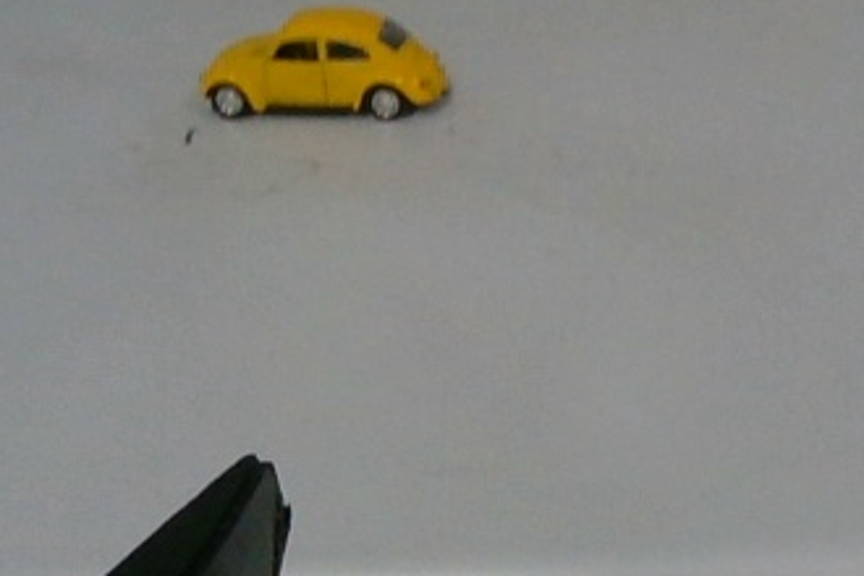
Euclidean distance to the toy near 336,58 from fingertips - 44 cm
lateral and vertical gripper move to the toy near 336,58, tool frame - left: 12 cm / down: 11 cm
